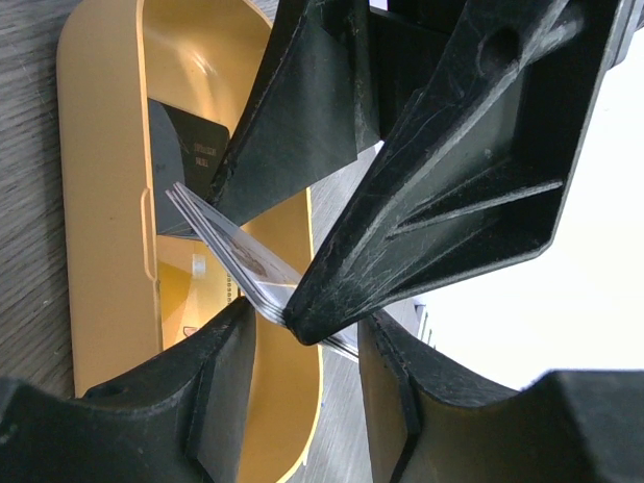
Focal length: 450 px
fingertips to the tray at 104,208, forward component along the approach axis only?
0.4 inches
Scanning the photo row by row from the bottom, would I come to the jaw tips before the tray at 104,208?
yes
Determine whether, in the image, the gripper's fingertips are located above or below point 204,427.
above
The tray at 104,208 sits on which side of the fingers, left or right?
left
